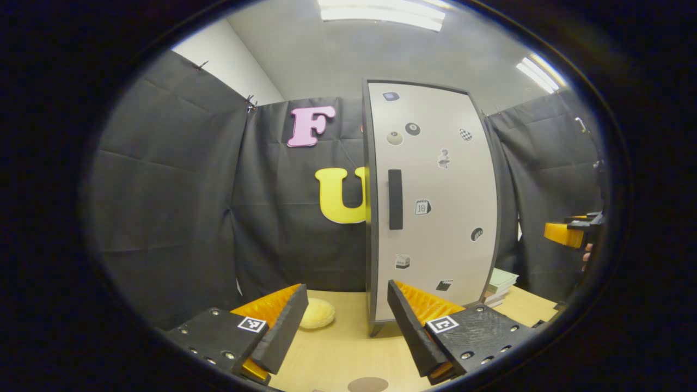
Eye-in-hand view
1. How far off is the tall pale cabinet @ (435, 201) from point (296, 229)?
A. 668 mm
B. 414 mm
A
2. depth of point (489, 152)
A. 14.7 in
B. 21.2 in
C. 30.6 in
A
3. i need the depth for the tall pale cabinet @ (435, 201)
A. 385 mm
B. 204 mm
A
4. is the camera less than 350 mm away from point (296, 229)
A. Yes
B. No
B
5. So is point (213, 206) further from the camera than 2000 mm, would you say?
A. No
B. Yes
A
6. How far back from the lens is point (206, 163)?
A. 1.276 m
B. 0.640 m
B
